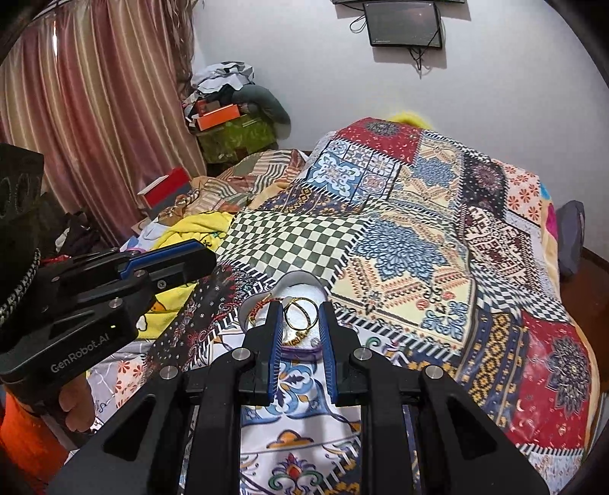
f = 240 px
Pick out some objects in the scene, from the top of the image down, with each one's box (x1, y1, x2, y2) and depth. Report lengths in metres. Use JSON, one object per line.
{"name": "orange box", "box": [196, 104, 241, 131], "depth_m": 1.292}
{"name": "red box", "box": [138, 167, 190, 209], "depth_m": 1.041}

